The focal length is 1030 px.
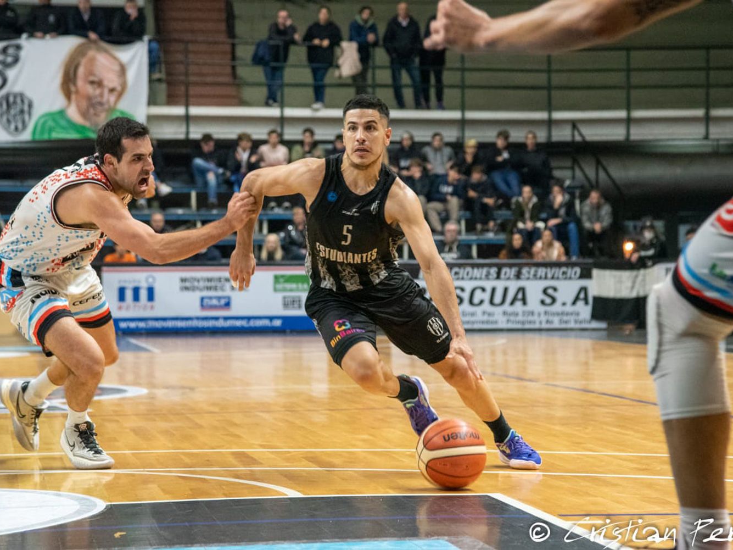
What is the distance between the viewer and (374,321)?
6.00m

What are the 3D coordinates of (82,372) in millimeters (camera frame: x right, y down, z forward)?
(-1610, 551, 5837)

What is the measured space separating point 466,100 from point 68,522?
67.7ft

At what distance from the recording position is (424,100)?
22.3m

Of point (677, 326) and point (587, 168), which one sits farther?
point (587, 168)

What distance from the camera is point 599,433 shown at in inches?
278

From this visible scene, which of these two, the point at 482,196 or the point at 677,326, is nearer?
the point at 677,326

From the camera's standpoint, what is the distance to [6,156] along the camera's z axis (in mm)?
20406

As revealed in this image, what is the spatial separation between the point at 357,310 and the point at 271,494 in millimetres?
1371

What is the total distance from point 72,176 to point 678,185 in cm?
1902

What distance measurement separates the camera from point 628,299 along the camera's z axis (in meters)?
18.2

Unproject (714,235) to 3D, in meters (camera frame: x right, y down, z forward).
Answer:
(0.84, -0.10, 2.49)

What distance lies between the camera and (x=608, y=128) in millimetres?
22927

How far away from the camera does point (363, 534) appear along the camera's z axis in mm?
4105

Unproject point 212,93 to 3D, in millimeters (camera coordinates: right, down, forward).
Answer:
(-3389, -3992, 22619)

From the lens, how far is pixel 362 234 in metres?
5.86

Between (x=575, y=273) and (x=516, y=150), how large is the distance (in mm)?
3677

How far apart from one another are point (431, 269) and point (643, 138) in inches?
726

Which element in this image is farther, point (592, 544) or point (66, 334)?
point (66, 334)

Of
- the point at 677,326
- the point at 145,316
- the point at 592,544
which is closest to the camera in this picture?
the point at 677,326

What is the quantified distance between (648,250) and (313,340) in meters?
6.30

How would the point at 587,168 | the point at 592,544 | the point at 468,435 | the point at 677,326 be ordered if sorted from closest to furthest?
1. the point at 677,326
2. the point at 592,544
3. the point at 468,435
4. the point at 587,168

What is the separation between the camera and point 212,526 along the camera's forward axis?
4.28 metres
